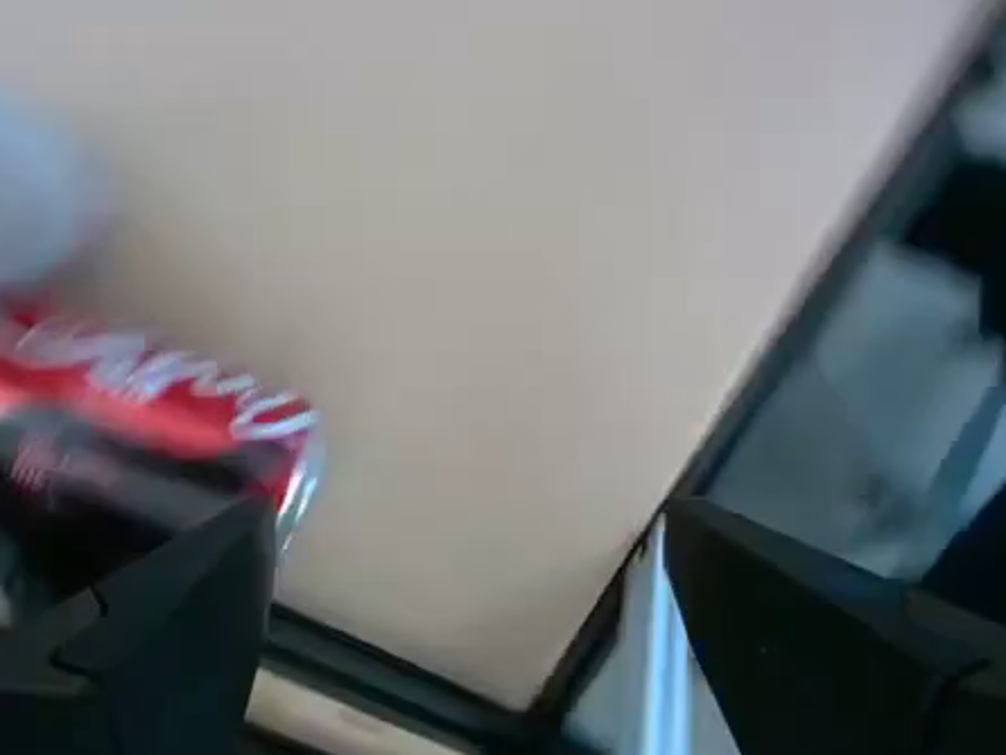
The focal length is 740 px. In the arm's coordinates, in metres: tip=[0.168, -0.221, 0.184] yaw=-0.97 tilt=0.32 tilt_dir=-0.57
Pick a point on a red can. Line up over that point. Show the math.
Red can: pixel (93, 430)
Spot straight below the gripper: (301, 356)
Gap right in the image ≈ -0.068 m
Gap up in the image ≈ -0.014 m
Image right, in the arm's axes = (cos(yaw), sin(yaw)) = (cos(-0.97), sin(-0.97)) = (0.565, -0.825)
Image up, in the arm's axes = (-sin(yaw), cos(yaw)) = (0.825, 0.565)
Move = gap right · image right + gap up · image up = -0.068 · (0.565, -0.825) + (-0.014) · (0.825, 0.565) = (-0.050, 0.048) m
Goal = tip + move = (0.168, -0.221) + (-0.050, 0.048) = (0.118, -0.173) m
Distance to move = √((-0.050)² + 0.048²) = 0.069 m
Lined up before the move (within 0.02 m)? 0.069 ≥ 0.02, so no
